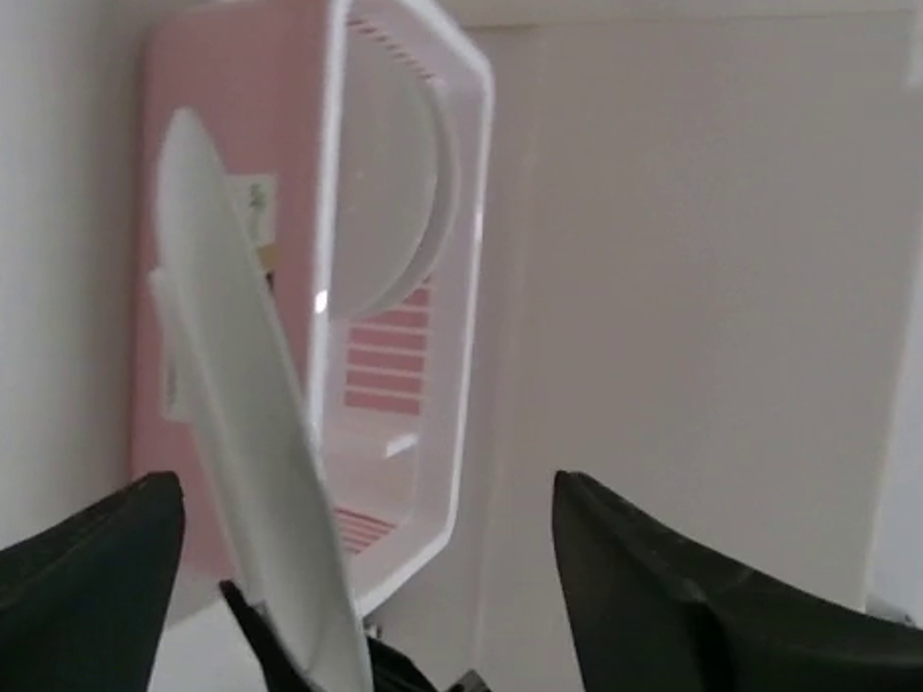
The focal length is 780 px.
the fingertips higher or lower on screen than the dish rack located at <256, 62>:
Lower
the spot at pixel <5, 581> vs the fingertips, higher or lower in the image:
Lower
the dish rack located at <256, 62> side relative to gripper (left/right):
Left
